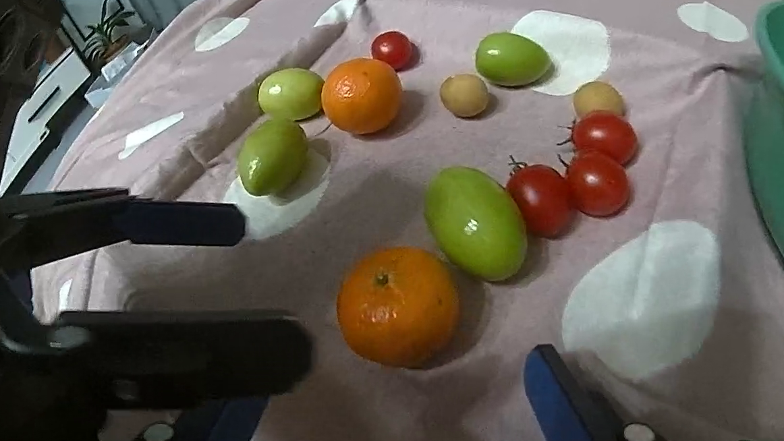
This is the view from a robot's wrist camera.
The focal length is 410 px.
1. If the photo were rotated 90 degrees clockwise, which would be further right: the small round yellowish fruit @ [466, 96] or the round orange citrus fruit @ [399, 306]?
the small round yellowish fruit
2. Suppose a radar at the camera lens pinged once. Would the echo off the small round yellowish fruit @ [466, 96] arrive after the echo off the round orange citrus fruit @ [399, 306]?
yes
